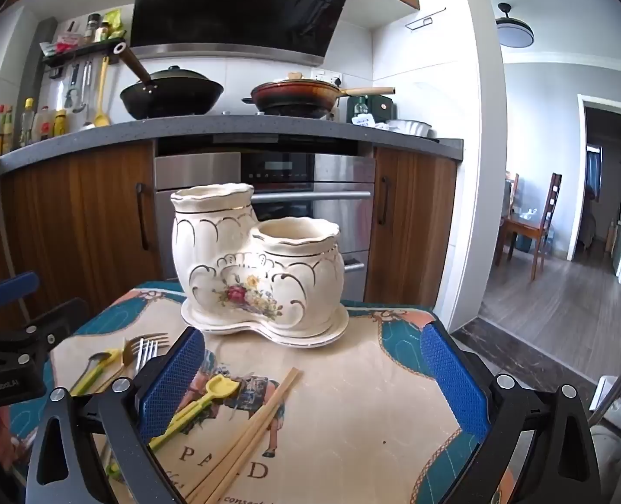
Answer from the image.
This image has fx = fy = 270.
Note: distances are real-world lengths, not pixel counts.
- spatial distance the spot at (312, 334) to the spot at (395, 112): 126 cm
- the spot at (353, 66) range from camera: 116 cm
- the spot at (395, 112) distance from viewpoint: 114 cm
